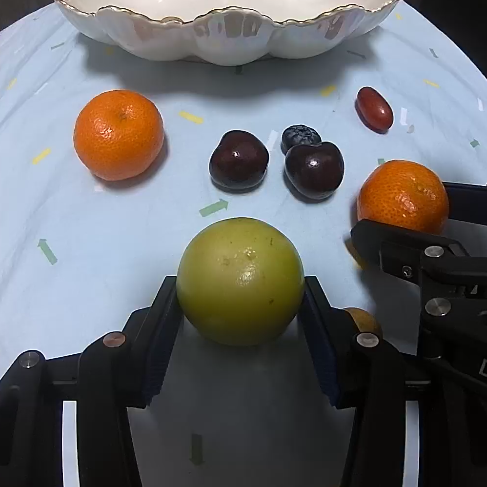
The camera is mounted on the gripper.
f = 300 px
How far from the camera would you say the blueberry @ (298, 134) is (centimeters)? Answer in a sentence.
From where the picture was taken, the blueberry @ (298, 134) is about 15.2 cm away.
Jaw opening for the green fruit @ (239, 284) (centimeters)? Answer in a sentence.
The estimated width of the green fruit @ (239, 284) is 4.3 cm.
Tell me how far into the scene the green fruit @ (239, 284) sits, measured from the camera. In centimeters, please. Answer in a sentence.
Relative to the camera, the green fruit @ (239, 284) sits at a depth of 8.8 cm.
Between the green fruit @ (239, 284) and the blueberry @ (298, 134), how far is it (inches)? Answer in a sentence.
The distance from the blueberry @ (298, 134) to the green fruit @ (239, 284) is 3.7 in.
